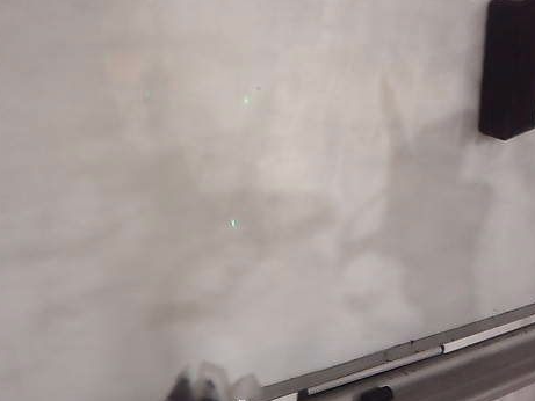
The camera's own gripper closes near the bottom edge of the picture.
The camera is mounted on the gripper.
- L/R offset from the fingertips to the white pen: right 15 centimeters
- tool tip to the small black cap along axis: 24 centimeters
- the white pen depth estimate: 57 centimeters
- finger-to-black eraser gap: 39 centimeters
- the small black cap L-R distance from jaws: right 15 centimeters
